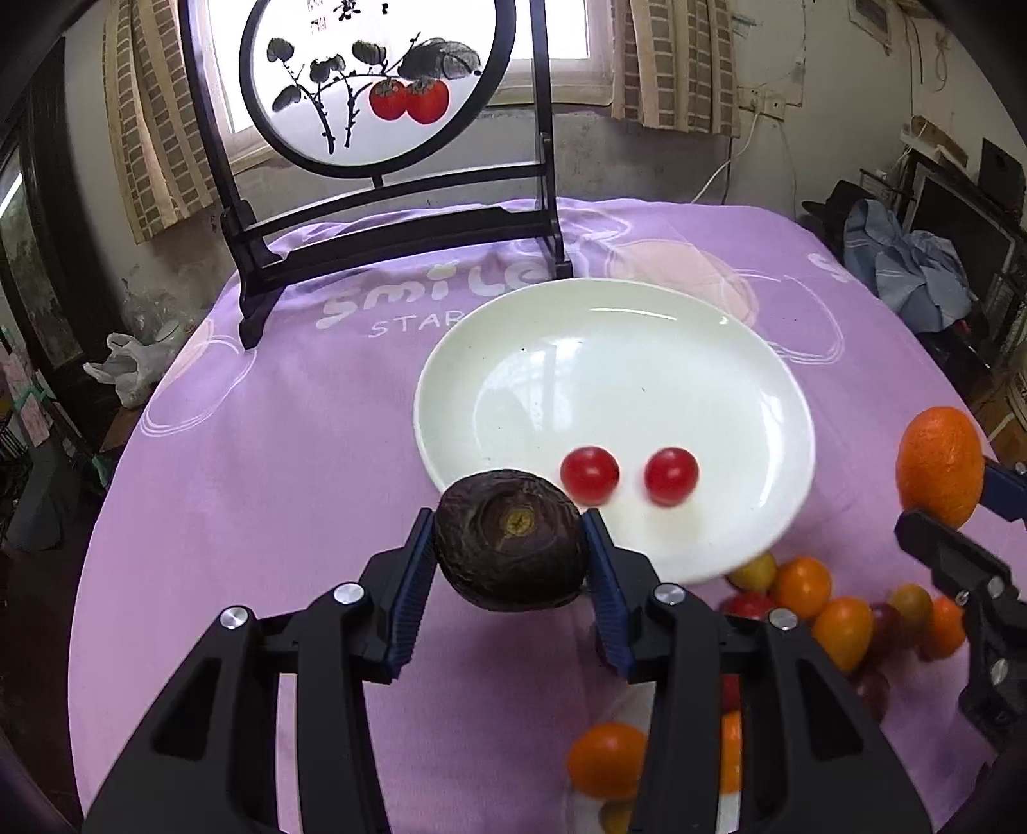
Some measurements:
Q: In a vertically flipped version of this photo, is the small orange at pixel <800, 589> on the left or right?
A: right
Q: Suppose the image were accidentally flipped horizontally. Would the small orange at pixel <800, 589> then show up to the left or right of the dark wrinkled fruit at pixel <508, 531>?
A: left
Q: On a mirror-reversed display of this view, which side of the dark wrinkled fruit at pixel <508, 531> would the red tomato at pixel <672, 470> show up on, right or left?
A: left
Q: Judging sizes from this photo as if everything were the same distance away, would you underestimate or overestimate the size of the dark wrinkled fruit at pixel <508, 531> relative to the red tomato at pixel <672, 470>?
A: overestimate
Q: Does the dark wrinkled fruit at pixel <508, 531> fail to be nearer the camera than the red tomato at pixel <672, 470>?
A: no
